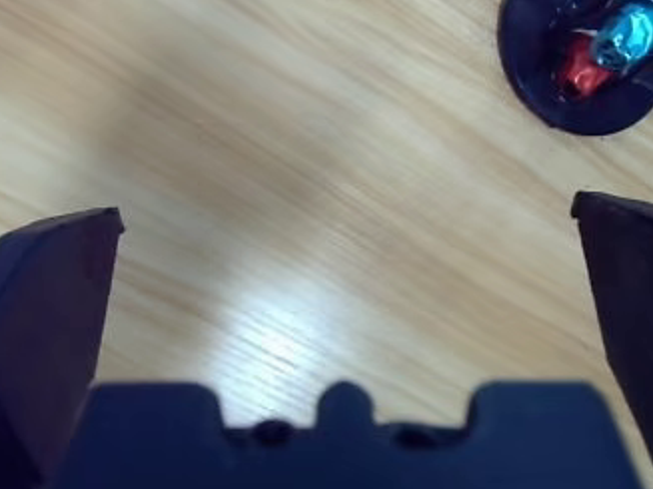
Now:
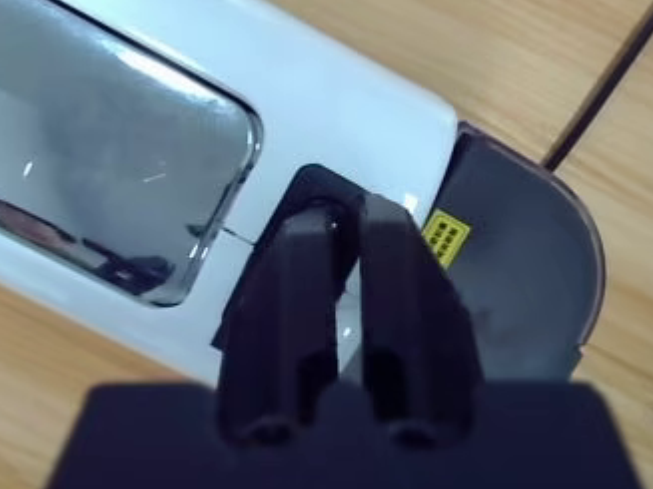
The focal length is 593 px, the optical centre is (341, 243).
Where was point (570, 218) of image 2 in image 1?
out of view
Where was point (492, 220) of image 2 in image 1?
out of view
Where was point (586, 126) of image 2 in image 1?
out of view
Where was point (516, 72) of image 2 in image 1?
out of view
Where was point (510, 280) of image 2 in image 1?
out of view
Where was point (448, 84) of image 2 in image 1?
out of view
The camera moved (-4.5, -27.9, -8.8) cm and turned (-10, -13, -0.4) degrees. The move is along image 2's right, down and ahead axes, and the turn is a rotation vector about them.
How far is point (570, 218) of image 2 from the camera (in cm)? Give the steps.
Match in image 1: out of view, so can't triangulate
Depth ≈ 18.1 cm
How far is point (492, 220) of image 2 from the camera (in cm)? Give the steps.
Match in image 1: out of view, so can't triangulate
Depth ≈ 18.1 cm
